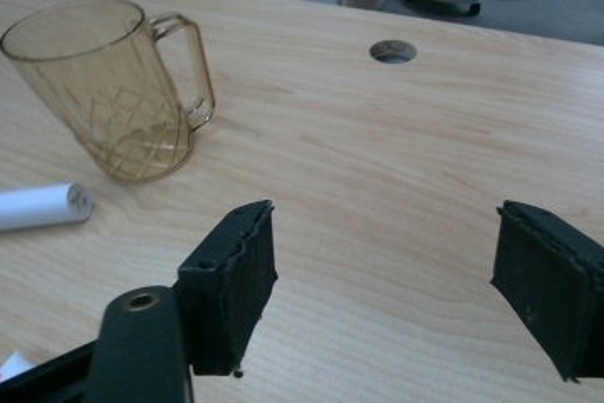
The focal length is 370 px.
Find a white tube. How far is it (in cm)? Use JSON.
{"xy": [59, 204], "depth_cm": 22.9}
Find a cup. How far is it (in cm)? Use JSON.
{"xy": [67, 64], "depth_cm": 19.7}
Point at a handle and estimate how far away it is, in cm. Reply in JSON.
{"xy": [166, 22], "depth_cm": 25.2}
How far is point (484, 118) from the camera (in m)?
0.306
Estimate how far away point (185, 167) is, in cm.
27.8
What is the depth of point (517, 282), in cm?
9.0
